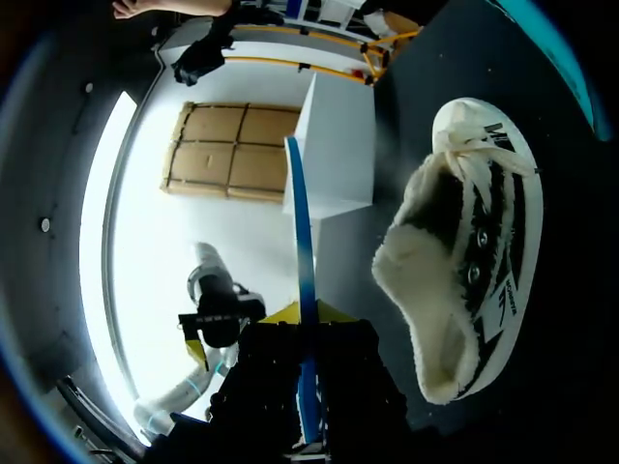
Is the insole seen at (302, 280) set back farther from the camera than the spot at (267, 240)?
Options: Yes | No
No
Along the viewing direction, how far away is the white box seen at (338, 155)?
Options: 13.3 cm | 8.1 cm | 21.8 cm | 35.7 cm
35.7 cm
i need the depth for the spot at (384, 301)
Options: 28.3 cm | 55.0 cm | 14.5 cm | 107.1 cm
28.3 cm
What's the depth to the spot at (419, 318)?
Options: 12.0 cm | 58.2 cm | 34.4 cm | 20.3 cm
12.0 cm
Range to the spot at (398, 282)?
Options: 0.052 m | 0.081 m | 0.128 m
0.128 m
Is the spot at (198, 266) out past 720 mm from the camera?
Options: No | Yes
No
